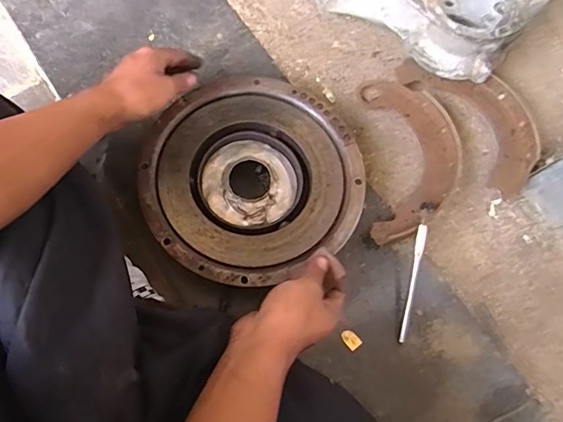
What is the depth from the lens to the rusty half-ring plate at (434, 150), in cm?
60.4
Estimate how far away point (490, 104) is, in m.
0.60
